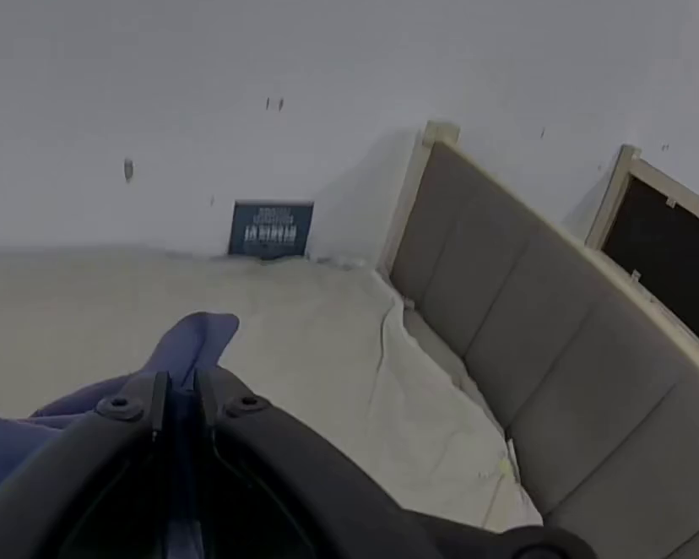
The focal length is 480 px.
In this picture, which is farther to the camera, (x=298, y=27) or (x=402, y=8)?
(x=402, y=8)

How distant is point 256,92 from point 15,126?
44.6 centimetres

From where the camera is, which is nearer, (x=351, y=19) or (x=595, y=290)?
(x=595, y=290)

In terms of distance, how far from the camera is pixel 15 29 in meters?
0.56

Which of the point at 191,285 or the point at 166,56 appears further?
the point at 191,285

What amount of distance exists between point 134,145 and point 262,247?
0.35 meters

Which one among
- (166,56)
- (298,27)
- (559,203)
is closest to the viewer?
(166,56)

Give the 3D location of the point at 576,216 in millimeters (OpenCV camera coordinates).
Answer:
(708, -153, 1412)

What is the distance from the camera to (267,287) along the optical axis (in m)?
0.90

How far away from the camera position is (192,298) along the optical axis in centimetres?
81.1

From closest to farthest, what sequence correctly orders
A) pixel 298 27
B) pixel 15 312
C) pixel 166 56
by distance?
pixel 15 312 < pixel 166 56 < pixel 298 27

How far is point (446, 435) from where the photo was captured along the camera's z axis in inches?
27.40

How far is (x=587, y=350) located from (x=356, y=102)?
23.91 inches

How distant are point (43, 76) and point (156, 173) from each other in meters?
0.28

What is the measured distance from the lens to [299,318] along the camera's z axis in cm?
84.3

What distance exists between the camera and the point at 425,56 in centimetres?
89.8

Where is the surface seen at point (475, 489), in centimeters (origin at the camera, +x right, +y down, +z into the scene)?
(18.6, 28.8, 63.1)

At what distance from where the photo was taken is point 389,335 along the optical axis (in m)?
0.83

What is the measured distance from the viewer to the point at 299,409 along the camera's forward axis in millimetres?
676

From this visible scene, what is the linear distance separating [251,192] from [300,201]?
0.364ft

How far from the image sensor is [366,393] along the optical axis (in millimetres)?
734

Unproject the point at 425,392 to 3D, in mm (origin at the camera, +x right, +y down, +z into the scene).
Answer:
(122, 175, 752)

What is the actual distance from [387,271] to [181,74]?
601mm
